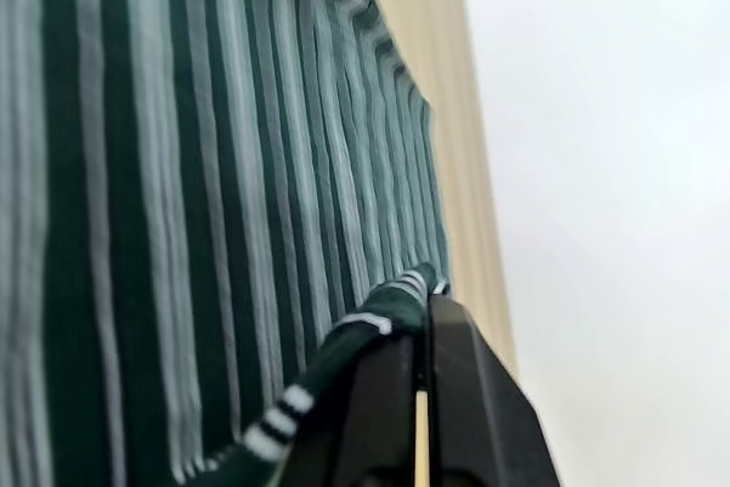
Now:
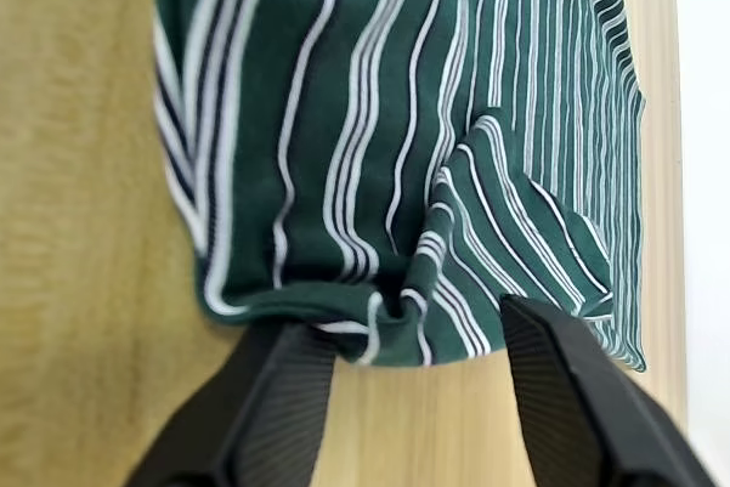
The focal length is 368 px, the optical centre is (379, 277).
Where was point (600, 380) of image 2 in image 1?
on the gripper
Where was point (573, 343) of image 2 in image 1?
on the gripper
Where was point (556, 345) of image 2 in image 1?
on the gripper
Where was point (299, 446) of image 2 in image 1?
on the gripper
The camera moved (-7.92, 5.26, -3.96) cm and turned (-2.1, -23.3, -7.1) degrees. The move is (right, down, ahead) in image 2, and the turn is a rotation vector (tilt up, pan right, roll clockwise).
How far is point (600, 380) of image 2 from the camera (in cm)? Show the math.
Match in image 1: it moves with the camera, so can't triangulate
Estimated depth ≈ 6.4 cm
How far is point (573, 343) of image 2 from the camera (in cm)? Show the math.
Match in image 1: it moves with the camera, so can't triangulate
Estimated depth ≈ 7.0 cm
